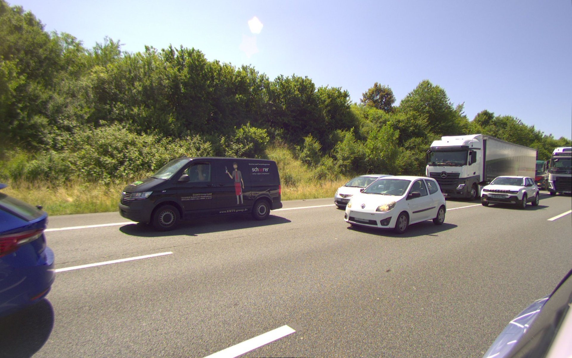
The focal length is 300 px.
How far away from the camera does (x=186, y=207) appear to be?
786cm

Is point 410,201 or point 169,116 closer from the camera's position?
point 410,201

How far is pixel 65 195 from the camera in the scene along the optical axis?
1189cm

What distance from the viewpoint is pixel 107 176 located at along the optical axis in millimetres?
14812

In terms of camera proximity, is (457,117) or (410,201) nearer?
(410,201)

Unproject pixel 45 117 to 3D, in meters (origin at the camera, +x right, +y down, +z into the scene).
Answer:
(-13.61, -3.20, 17.03)

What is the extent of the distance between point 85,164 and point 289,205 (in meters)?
11.0

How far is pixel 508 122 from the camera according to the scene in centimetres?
7345

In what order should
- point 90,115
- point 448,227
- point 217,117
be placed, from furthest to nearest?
point 217,117
point 90,115
point 448,227

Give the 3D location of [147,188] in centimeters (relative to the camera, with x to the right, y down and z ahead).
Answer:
(-337, 32, 739)

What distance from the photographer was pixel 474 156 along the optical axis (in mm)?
17139

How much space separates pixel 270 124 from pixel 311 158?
705 centimetres

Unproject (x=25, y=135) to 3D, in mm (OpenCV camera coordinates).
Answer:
(-13280, -2009, 15307)

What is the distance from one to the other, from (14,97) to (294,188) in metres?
16.7

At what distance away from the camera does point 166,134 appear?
20381 millimetres

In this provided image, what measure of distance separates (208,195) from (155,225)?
1534 millimetres

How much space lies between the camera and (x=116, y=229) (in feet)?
25.4

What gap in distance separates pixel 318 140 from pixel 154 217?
26777 mm

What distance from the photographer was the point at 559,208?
543 inches

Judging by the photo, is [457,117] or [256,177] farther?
[457,117]

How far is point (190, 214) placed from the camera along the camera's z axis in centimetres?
788

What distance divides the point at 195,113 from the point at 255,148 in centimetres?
609

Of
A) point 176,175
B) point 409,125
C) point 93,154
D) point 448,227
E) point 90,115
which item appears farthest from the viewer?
point 409,125
